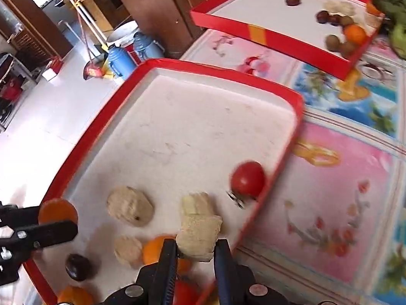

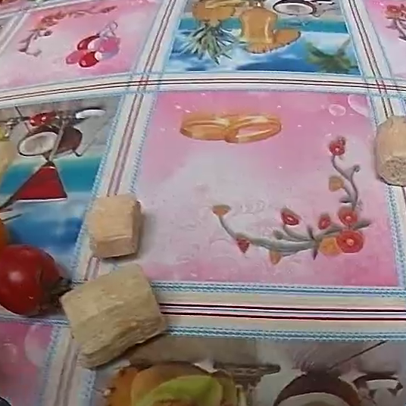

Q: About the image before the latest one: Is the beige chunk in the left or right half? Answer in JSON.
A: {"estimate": "left"}
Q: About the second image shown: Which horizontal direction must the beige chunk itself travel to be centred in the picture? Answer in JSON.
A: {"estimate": "right"}
